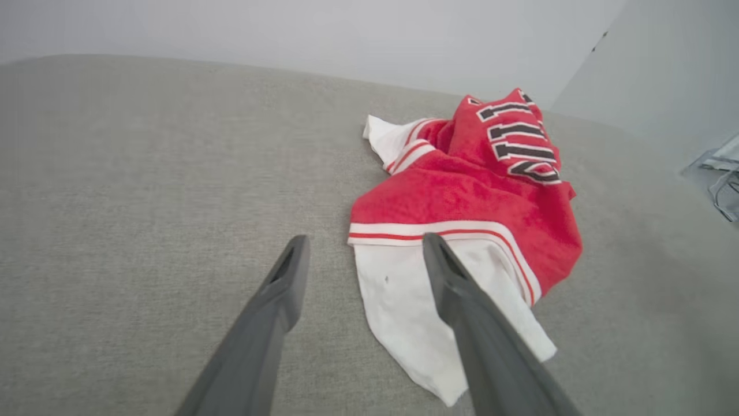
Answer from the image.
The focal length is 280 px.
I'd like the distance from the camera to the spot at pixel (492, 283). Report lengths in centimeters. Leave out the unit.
16.9

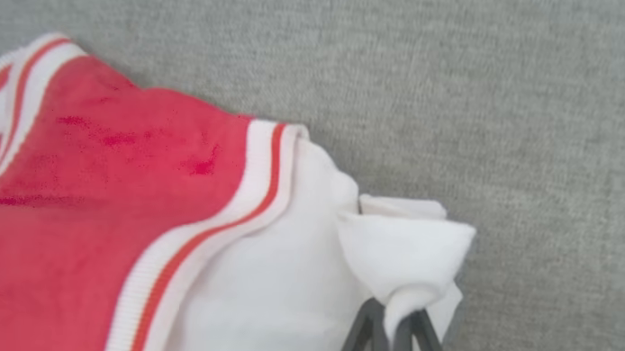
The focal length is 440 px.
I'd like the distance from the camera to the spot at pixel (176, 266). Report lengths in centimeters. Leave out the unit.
11.1

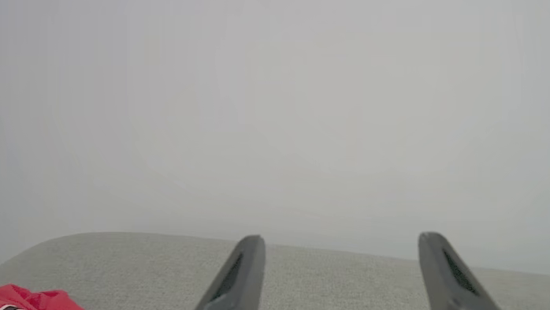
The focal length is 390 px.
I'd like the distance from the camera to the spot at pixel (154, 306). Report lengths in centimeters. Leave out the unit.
36.2

